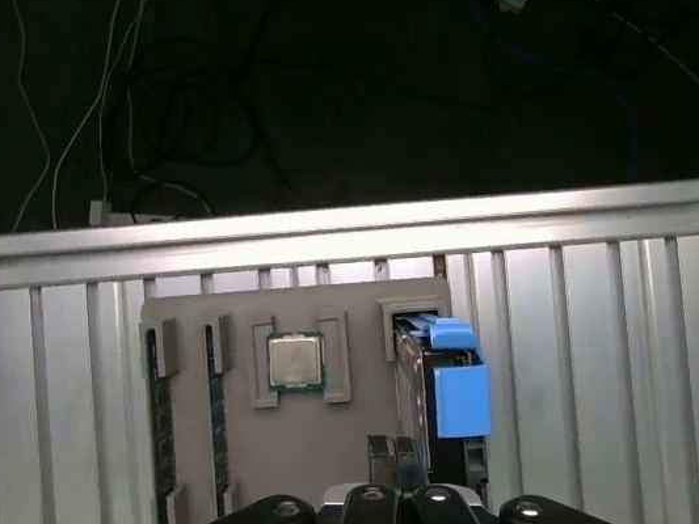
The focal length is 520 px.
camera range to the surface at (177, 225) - 35.9 cm
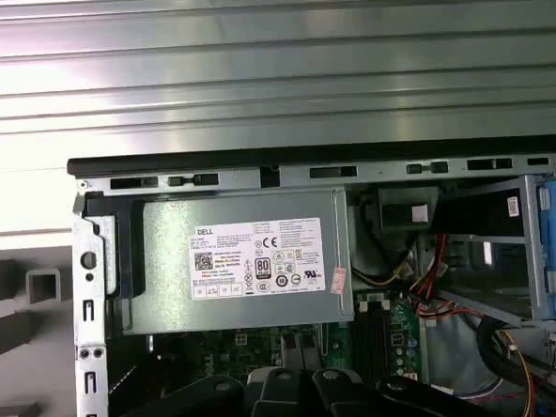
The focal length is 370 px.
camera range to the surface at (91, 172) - 20.5 cm
